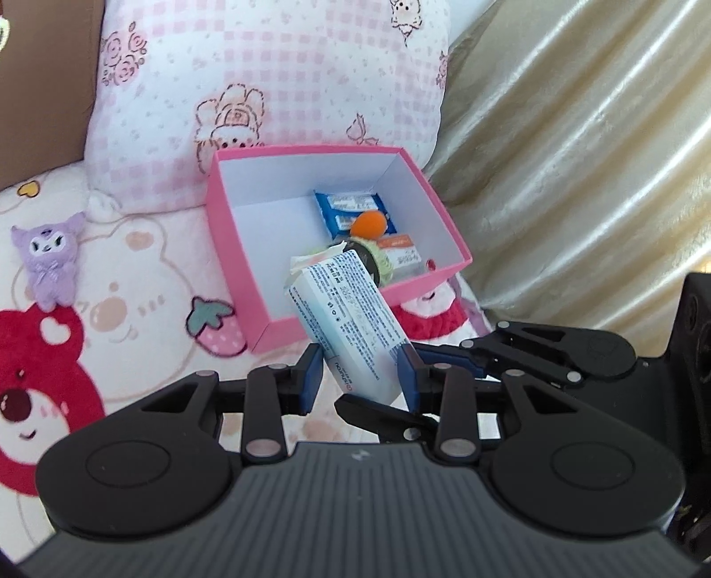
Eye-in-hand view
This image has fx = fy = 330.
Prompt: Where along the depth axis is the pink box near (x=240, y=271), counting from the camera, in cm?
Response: 30.5cm

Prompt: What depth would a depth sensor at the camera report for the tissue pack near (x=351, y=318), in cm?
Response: 15.8cm

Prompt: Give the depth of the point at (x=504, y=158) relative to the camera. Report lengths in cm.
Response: 73.3cm

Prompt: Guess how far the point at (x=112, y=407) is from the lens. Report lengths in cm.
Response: 24.9cm

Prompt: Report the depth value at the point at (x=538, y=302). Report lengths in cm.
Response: 70.2cm

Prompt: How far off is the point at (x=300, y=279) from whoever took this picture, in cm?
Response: 15.5cm

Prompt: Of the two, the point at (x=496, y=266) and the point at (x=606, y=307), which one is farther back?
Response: the point at (x=496, y=266)

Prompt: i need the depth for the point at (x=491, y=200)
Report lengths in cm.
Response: 74.9cm

